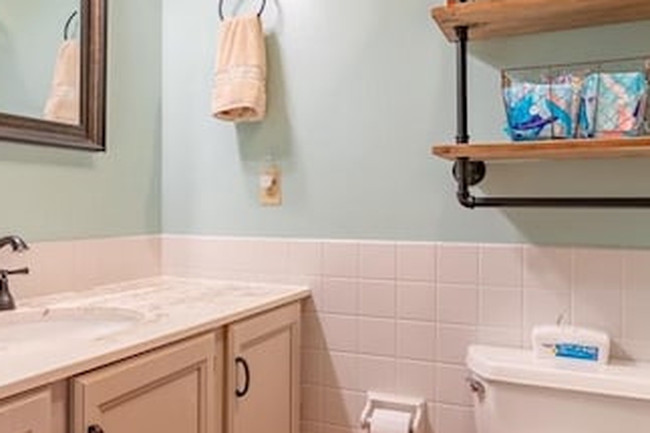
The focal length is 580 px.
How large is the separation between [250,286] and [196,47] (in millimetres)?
875

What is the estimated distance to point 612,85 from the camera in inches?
56.1

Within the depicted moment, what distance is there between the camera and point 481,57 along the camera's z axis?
1.70 meters

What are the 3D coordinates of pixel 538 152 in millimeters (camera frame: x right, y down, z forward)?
(496, -155, 1432)

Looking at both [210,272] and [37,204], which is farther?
[210,272]

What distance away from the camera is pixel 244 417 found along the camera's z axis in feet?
4.86

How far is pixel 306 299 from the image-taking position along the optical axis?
1.85 meters

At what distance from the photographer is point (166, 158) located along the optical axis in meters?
2.07

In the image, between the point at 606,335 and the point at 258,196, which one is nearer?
the point at 606,335

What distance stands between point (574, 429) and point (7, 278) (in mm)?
1413

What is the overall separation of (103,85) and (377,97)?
33.9 inches

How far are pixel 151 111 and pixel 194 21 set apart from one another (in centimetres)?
36

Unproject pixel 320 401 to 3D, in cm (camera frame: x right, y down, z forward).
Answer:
(-2, 58, 184)

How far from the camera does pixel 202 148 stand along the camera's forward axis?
2015 millimetres

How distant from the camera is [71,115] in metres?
1.66

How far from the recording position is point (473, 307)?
1694 mm

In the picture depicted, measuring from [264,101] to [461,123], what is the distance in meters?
0.64

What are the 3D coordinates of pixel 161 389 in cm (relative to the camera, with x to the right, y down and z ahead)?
(-34, 36, 117)

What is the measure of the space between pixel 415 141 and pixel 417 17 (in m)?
0.37

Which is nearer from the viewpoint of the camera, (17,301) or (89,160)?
(17,301)

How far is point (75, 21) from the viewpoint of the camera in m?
1.67
